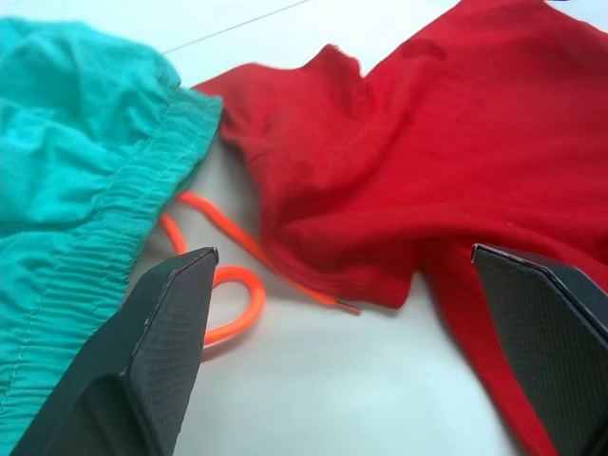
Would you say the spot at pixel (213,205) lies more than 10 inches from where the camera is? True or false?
False.
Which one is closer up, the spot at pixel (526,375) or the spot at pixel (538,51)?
The spot at pixel (526,375).
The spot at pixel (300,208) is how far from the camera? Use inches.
About 5.9 inches.
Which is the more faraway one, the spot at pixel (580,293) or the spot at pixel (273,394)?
The spot at pixel (273,394).
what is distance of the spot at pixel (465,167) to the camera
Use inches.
About 7.2 inches.
